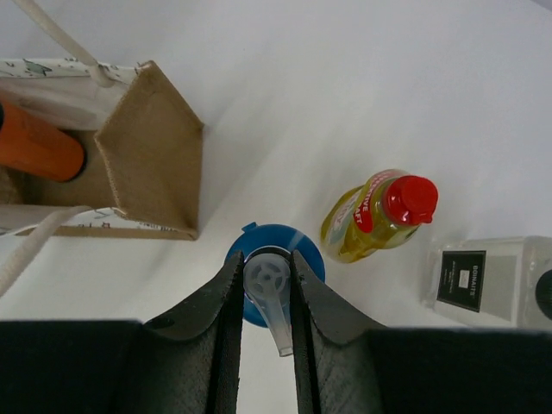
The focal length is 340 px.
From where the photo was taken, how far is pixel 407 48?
16.34 inches

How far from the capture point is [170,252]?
388 mm

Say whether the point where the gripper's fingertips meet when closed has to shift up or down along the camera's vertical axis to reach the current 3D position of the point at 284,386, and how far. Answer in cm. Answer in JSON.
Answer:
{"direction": "down", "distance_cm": 17.3}

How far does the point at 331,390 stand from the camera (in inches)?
1.80

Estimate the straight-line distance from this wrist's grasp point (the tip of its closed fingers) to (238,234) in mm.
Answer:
243

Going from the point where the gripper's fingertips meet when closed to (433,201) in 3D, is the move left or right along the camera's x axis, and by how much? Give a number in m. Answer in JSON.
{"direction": "right", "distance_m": 0.090}

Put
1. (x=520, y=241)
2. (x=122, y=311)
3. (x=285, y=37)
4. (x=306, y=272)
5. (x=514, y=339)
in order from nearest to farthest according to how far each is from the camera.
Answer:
1. (x=514, y=339)
2. (x=306, y=272)
3. (x=520, y=241)
4. (x=122, y=311)
5. (x=285, y=37)

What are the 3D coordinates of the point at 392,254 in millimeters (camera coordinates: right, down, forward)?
(131, 51, 382)

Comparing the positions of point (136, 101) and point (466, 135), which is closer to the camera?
point (136, 101)

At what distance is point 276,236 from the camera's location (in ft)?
0.586

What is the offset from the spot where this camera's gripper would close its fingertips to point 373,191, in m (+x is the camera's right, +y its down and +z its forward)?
(0.068, -0.032, 0.074)

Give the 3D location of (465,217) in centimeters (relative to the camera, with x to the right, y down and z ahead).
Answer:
(21.8, 0.9, 38.6)

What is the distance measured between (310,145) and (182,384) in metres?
0.374

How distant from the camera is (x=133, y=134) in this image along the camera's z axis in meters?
0.274

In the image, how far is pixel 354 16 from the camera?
0.422 meters

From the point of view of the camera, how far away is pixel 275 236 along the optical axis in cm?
17.9

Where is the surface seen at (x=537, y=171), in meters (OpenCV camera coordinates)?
(0.307, -0.045, 0.391)

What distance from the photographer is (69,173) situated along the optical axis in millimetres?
384

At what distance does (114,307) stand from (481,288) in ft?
1.208

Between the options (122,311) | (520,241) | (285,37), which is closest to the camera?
(520,241)

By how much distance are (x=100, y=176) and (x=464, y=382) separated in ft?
1.426

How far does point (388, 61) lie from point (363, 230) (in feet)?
0.916

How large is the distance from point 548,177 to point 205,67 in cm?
43.0

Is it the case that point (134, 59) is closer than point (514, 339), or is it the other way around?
point (514, 339)

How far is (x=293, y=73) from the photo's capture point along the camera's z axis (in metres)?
0.414

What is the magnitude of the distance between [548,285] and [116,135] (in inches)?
12.32

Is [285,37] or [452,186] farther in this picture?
[285,37]
